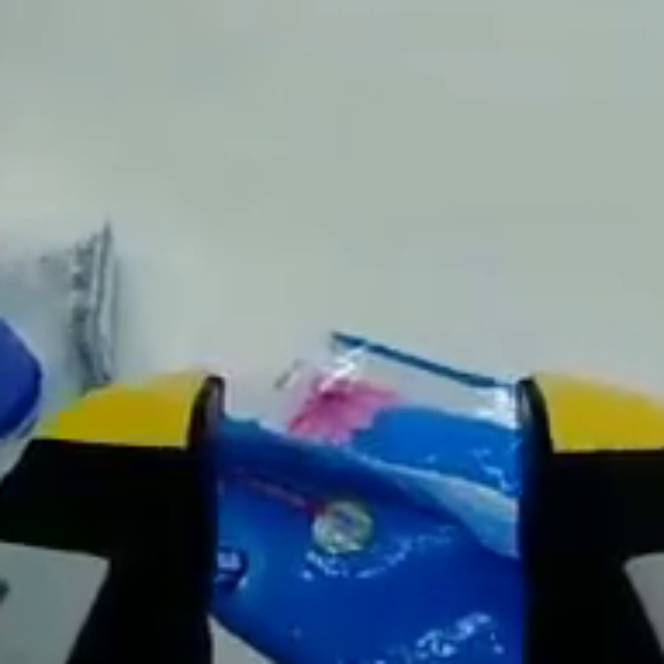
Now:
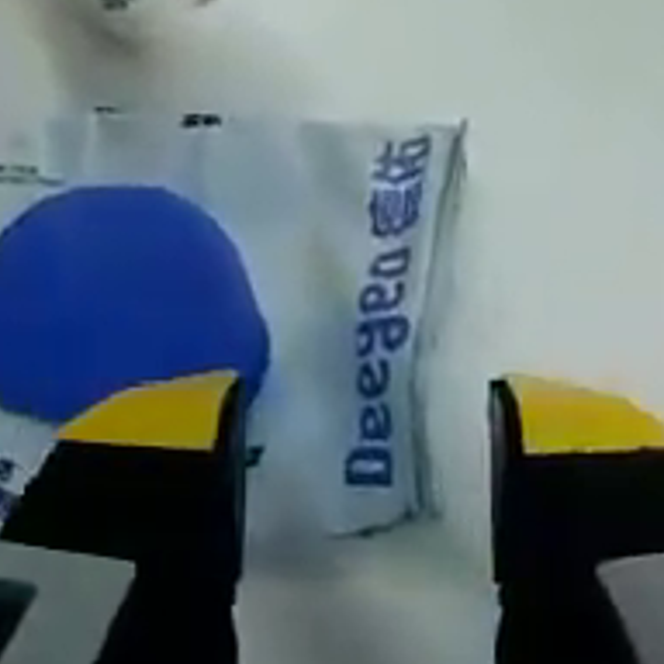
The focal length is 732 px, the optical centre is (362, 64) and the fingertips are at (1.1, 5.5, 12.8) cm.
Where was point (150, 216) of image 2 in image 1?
out of view
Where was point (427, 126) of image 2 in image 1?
[92, 235]
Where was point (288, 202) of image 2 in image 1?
[38, 297]
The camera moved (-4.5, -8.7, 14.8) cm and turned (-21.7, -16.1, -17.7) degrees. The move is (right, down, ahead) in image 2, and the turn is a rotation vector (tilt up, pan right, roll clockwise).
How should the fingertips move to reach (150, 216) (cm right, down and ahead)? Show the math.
In image 1: out of view, so can't triangulate
Estimated depth ≈ 19.8 cm
Right of the camera ≈ -6.0 cm
Down from the camera ≈ 4.3 cm
From the fingertips = (right, down, depth) - fingertips = (-6.0, 4.3, 19.8) - (1.1, 5.5, 12.8) = (-7.1, -1.2, 7.0) cm
Between the fingers? no
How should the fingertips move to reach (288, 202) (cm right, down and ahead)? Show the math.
In image 1: (38, 297)
Lens distortion: too large to triangulate
Estimated depth ≈ 19.0 cm
Right of the camera = (x - centre x) * depth / focal length = (288 - 362) * 19.0 / 732 = -1.9 cm
Down from the camera = (y - centre y) * depth / focal length = (202 - 64) * 19.0 / 732 = 3.6 cm
From the fingertips = (right, down, depth) - fingertips = (-1.9, 3.6, 19.0) - (1.1, 5.5, 12.8) = (-3.0, -1.9, 6.2) cm
Between the fingers? no
